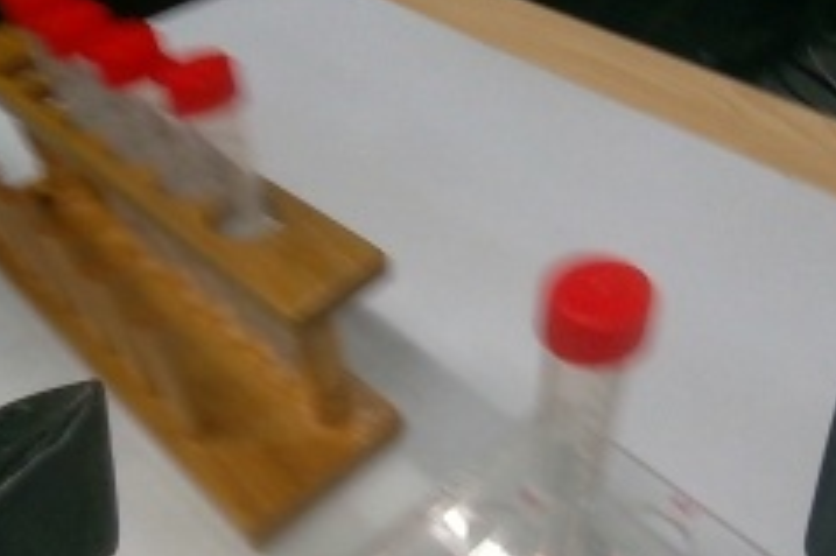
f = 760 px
From which side should air be blown at the wooden tube rack at [190, 312] to move it away from the photo's middle, left or right?
right
Which vertical edge of the picture, left or right, is nearest to the wooden tube rack at [190, 312]?
left
